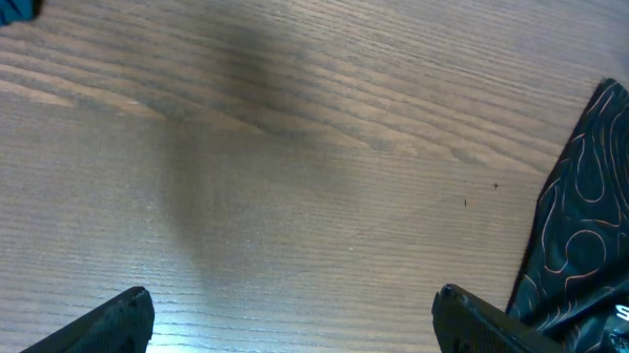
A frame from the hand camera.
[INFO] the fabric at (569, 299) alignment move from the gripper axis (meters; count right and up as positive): [0.249, -0.157]
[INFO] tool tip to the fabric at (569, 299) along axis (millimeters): 158
